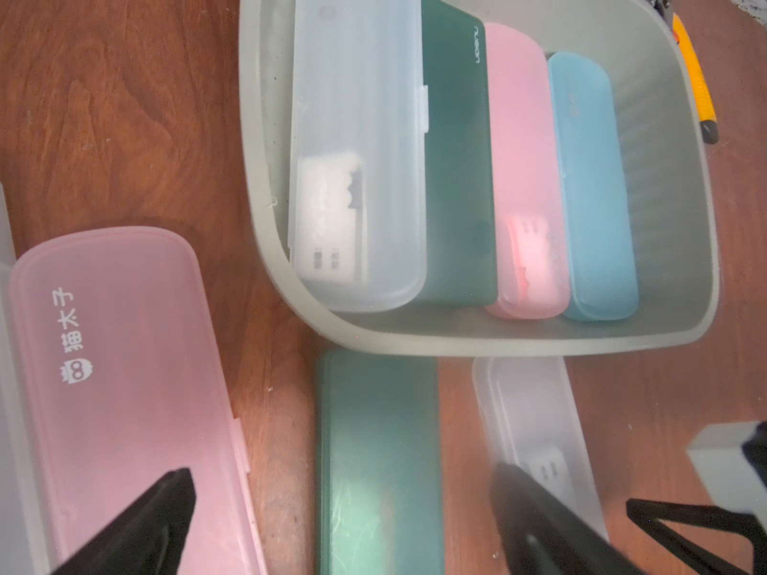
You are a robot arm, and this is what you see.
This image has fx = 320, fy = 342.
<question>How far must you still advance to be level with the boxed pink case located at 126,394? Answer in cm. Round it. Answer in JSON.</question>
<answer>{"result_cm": 5}</answer>
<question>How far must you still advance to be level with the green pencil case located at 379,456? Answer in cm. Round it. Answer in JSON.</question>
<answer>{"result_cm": 6}</answer>
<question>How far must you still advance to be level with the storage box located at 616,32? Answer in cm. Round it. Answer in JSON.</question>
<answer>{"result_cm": 27}</answer>
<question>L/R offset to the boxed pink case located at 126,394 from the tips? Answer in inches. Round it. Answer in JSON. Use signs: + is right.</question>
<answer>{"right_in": -4}</answer>
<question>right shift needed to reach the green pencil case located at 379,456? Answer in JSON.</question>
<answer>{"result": true}</answer>
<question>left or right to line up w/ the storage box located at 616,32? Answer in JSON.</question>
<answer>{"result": "right"}</answer>
